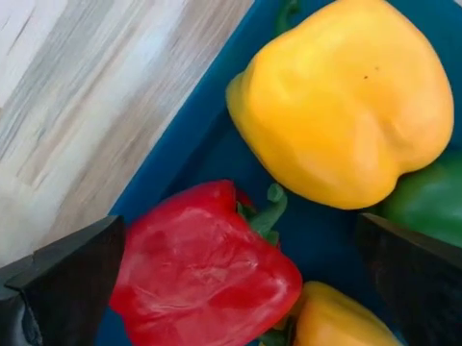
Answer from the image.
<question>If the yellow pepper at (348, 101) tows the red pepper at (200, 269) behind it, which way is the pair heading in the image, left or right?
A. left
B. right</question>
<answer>B.</answer>
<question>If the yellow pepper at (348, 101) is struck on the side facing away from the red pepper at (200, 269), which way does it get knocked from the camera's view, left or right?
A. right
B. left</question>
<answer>B.</answer>
